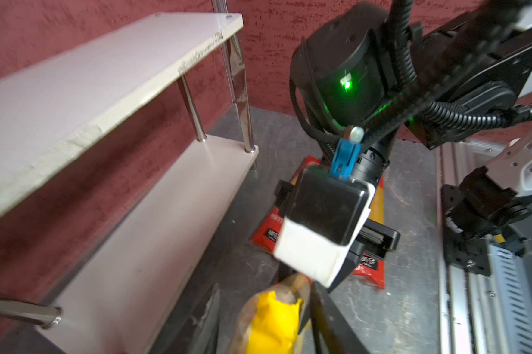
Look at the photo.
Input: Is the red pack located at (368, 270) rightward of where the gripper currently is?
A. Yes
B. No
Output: A. Yes
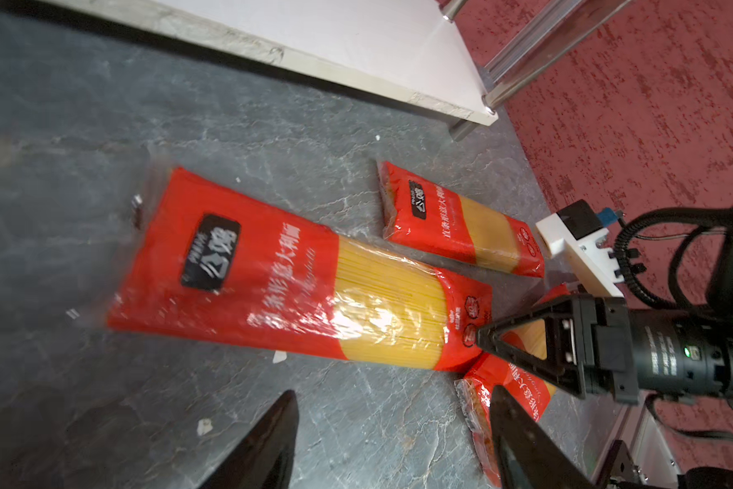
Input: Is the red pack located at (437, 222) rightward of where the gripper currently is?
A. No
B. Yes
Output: B. Yes
